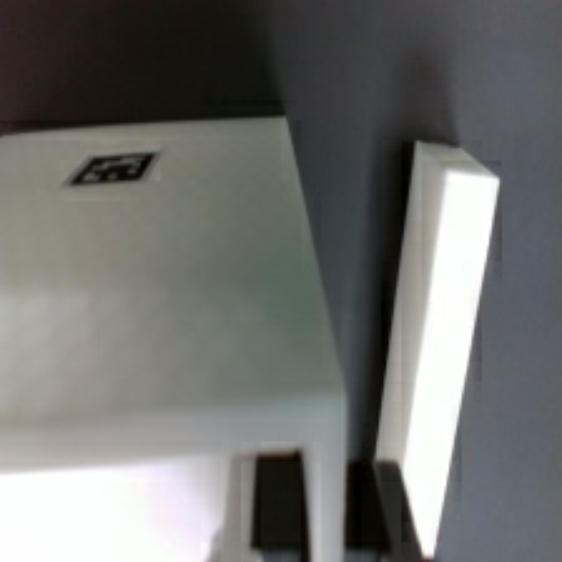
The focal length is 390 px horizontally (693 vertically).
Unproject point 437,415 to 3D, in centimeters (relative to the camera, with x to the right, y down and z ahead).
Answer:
(6.3, 3.2, 16.5)

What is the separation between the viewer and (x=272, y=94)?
16.2 cm

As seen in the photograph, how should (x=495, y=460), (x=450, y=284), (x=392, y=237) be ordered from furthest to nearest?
(x=495, y=460) > (x=392, y=237) > (x=450, y=284)

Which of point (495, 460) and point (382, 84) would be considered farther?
point (495, 460)

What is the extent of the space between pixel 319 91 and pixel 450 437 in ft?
0.323

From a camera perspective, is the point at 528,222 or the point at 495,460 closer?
the point at 528,222

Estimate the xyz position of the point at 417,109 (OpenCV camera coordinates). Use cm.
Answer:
(5.6, -4.0, 16.8)

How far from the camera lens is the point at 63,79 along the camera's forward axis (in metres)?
0.156

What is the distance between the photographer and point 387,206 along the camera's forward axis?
0.578 ft

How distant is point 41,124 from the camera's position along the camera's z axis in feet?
0.520

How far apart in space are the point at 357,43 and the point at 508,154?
2.91 inches

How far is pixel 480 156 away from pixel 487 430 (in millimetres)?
83

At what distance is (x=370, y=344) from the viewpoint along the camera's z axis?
0.624 feet

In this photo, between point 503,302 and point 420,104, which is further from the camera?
point 503,302

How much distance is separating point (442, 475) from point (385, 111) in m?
0.091

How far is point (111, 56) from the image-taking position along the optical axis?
6.11 inches

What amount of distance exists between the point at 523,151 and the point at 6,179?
0.199 metres

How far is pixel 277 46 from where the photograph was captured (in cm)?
15.9

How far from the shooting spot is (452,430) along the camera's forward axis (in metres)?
0.167

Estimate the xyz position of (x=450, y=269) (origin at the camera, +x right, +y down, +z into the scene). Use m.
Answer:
(0.063, -0.001, 0.152)

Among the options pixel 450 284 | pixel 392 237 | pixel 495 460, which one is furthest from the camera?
pixel 495 460

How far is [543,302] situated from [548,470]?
0.193 feet

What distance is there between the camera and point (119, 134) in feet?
0.492
